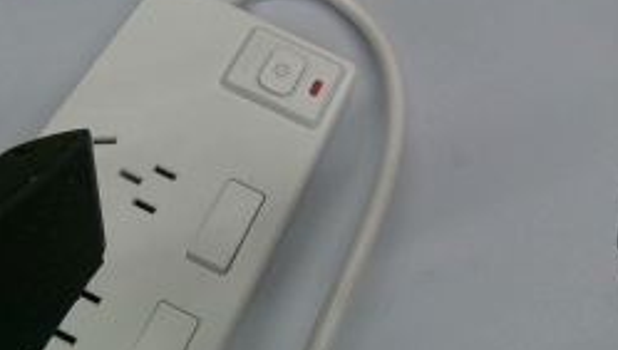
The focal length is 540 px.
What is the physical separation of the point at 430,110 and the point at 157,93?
4.41 inches

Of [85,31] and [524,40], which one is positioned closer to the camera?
[85,31]

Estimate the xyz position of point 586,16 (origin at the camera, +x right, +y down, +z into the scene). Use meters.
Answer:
(0.137, -0.078, 0.257)

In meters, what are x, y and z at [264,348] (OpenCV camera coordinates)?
(-0.015, 0.059, 0.189)

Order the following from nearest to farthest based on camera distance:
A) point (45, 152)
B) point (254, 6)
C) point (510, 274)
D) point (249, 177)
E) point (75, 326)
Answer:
point (45, 152) < point (75, 326) < point (249, 177) < point (510, 274) < point (254, 6)

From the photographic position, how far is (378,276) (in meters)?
0.20

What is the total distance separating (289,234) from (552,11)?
171 mm

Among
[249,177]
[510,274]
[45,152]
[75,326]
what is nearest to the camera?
[45,152]

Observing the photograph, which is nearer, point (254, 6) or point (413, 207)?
point (413, 207)

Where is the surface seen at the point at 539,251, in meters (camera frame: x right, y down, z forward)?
(0.092, 0.030, 0.212)

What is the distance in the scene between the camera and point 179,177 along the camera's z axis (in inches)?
7.08

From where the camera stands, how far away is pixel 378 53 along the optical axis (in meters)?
0.23

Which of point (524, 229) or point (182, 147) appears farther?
point (524, 229)

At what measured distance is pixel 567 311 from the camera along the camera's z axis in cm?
20.6

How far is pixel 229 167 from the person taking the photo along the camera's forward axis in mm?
183

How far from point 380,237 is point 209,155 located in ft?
0.24

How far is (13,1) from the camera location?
0.22m

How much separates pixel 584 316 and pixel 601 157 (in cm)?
7.0

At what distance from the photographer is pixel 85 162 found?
0.09m

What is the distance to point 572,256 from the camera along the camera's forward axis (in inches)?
8.40

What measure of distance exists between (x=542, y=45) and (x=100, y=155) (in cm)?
19.9

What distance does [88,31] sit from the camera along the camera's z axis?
221 millimetres

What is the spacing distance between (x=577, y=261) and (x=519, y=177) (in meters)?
0.04
